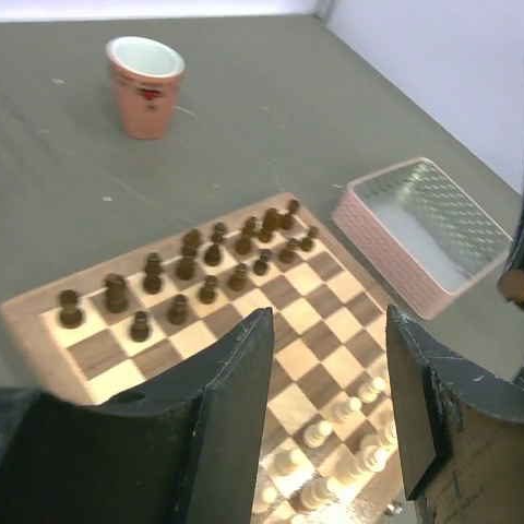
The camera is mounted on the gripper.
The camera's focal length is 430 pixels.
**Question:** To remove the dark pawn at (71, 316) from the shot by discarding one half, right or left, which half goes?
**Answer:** left

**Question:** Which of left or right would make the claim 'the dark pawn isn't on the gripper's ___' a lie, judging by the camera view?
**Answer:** left

